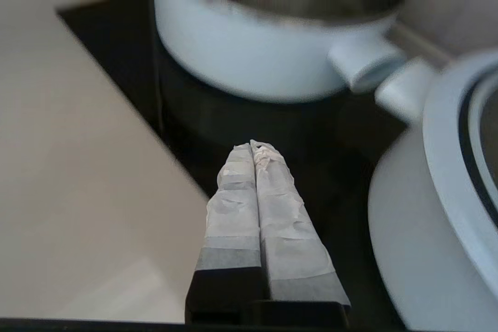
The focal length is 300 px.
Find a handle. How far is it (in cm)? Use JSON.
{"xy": [403, 91], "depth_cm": 25.8}
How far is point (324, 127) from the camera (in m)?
0.346
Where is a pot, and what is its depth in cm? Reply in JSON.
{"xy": [446, 198], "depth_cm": 18.3}
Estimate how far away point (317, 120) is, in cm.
35.2
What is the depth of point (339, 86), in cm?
36.5
